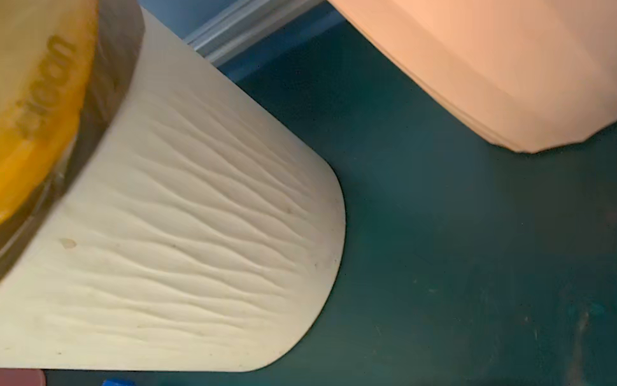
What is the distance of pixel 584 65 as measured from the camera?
0.198 meters

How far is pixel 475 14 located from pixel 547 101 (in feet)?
0.270

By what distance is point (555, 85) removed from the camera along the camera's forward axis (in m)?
0.208

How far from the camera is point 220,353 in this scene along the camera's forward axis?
13.53 inches

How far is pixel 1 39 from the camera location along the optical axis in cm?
22.1

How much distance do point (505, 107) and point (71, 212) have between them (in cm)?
22.8

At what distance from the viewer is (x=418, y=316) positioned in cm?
30.8

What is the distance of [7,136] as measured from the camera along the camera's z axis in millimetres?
220

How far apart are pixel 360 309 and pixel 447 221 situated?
99 millimetres

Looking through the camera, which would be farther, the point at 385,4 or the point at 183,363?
the point at 183,363

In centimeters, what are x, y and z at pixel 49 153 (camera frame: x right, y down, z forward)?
(-11.1, -1.5, 22.9)

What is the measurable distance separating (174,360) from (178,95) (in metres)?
0.173

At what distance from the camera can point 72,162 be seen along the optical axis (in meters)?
0.236

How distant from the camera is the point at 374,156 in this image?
40.3cm

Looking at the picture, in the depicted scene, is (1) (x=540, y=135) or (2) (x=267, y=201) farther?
(2) (x=267, y=201)

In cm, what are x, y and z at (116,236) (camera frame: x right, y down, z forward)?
(-9.6, 2.3, 25.7)

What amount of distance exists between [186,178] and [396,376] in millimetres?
190

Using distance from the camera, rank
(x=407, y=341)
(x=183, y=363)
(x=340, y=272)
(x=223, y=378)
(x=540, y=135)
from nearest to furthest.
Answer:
(x=540, y=135) < (x=407, y=341) < (x=183, y=363) < (x=340, y=272) < (x=223, y=378)

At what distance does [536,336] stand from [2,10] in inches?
12.13

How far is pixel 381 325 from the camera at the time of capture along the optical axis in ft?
1.078

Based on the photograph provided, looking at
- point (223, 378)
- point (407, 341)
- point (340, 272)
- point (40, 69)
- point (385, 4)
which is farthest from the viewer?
point (223, 378)

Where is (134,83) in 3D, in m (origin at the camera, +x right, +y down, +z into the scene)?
(-0.087, -0.053, 0.263)
